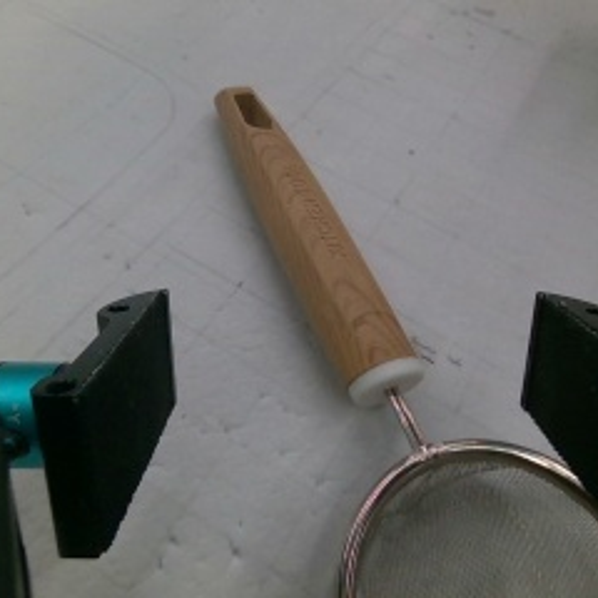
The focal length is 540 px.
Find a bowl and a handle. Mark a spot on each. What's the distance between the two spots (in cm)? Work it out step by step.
Bowl: pixel (492, 529), depth ≈ 13.1 cm
Handle: pixel (310, 235), depth ≈ 15.1 cm
Offset in the image plane ≈ 8.6 cm
Depth offset = 15.1 − 13.1 = 2.0 cm
Distance = √(offset in the image plane² + depth offset²) = √(8.6² + 2.0²) = 8.8 cm
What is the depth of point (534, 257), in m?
0.183
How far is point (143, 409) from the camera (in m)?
0.087
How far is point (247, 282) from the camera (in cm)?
16.2
